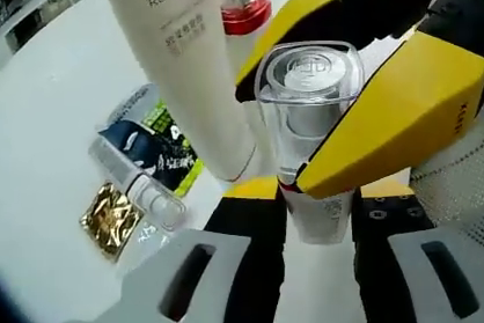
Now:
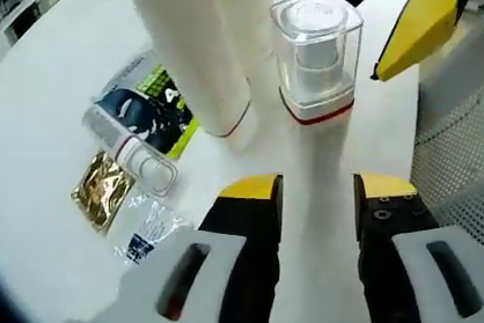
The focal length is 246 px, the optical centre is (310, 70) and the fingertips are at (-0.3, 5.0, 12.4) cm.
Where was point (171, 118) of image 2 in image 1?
[178, 155]
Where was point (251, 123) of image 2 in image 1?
[255, 163]
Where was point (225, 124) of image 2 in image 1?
[231, 171]
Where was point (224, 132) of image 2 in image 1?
[230, 177]
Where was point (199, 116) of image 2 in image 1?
[206, 161]
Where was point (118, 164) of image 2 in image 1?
[127, 198]
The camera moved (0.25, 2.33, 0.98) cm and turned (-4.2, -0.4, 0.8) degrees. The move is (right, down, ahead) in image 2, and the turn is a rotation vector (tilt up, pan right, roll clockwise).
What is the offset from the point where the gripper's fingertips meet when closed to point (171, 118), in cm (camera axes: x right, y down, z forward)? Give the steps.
Same point in image 1: (178, 155)
Lens distortion: too large to triangulate
Estimated depth ~ 18.9 cm
Right of the camera ~ -12.3 cm
Down from the camera ~ 4.2 cm
From the fingertips = (right, down, depth) - fingertips = (-12.3, 4.2, 18.9) - (-0.3, 5.0, 12.4) = (-12.0, -0.8, 6.5) cm
Between the fingers? no
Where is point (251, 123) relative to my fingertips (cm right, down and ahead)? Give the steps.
Same point in image 1: (255, 163)
Lens distortion: too large to triangulate
Estimated depth ~ 19.0 cm
Right of the camera ~ -4.7 cm
Down from the camera ~ 4.2 cm
From the fingertips = (right, down, depth) - fingertips = (-4.7, 4.2, 19.0) - (-0.3, 5.0, 12.4) = (-4.4, -0.8, 6.6) cm
Between the fingers? no
